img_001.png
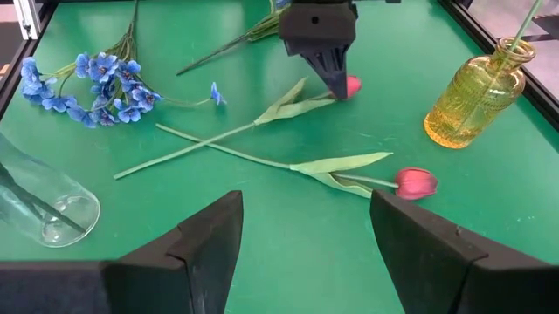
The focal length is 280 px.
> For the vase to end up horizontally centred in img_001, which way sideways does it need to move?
right
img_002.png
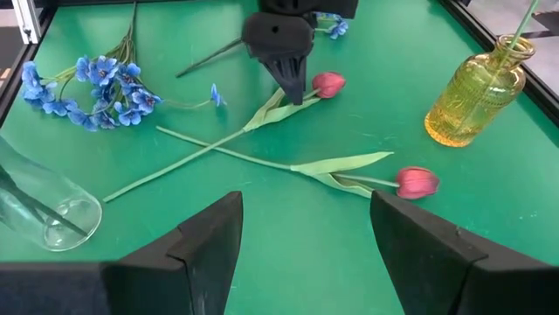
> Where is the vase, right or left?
right
